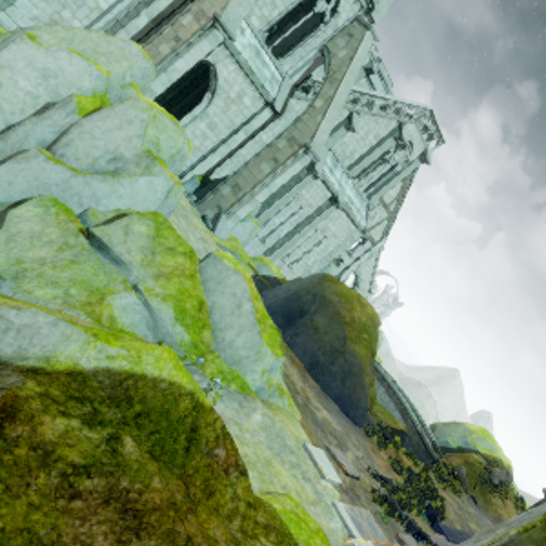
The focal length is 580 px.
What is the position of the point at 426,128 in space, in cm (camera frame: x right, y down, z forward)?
(1062, -979, 3877)

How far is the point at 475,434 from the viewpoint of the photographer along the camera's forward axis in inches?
1565

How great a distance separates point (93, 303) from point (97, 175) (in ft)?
13.3

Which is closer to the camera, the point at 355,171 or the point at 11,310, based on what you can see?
the point at 11,310

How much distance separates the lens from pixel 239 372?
1455cm

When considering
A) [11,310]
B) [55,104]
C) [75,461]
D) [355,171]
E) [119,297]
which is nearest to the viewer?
[75,461]

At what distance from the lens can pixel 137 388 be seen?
4310 millimetres

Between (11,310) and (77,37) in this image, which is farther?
(77,37)

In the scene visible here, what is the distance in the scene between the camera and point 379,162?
40.3m

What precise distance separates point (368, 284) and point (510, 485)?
20016 mm

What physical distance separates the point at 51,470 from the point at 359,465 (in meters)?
15.8

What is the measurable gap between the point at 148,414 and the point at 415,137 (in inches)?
1367

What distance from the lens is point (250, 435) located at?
11859mm

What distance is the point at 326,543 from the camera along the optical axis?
5.04 metres

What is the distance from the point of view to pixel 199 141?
28.5 metres

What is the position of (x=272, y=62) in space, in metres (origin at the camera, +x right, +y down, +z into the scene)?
(0.20, -9.76, 28.06)

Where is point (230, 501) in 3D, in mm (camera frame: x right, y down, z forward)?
(-278, 1651, 4238)

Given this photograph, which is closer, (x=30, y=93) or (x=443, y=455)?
(x=30, y=93)

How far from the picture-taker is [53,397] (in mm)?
3840

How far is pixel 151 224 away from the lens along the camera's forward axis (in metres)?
15.6

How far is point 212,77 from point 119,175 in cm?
1220

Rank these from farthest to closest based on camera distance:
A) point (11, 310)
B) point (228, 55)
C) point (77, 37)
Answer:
point (228, 55), point (77, 37), point (11, 310)

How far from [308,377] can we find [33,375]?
17758 millimetres
